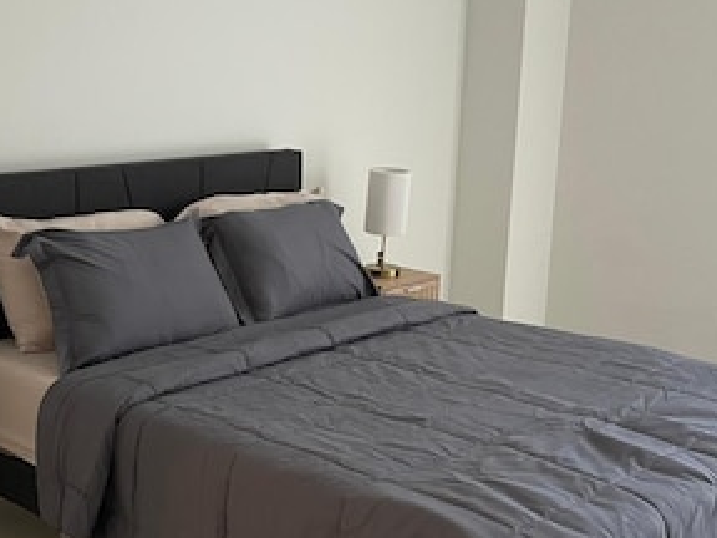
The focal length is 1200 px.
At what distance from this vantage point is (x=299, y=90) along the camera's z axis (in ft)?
16.1

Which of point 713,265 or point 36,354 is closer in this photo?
point 36,354

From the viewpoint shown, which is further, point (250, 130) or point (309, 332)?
point (250, 130)

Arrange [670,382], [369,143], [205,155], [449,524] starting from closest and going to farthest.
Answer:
1. [449,524]
2. [670,382]
3. [205,155]
4. [369,143]

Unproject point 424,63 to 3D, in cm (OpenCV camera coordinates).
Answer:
(29, -92, 548)

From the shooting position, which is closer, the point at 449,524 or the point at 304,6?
the point at 449,524

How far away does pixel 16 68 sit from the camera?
150 inches

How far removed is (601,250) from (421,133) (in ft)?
3.35

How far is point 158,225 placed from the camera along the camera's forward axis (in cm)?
395

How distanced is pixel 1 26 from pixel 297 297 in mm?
1303

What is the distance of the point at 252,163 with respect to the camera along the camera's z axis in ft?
15.0

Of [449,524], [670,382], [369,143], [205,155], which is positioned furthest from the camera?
[369,143]

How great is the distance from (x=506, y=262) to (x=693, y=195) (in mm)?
846

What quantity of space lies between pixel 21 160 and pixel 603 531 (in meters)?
2.30

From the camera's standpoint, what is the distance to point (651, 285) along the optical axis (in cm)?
566

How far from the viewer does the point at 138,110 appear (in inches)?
167

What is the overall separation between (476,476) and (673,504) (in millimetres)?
418

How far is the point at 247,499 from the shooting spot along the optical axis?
2726 mm

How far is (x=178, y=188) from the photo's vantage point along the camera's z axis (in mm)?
4288

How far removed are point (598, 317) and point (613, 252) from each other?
321 millimetres

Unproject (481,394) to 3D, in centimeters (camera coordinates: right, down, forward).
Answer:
(33, 34, 333)

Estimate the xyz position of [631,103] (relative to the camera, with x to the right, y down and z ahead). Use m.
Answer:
(1.21, -0.74, 5.60)

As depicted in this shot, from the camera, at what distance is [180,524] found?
9.39 feet
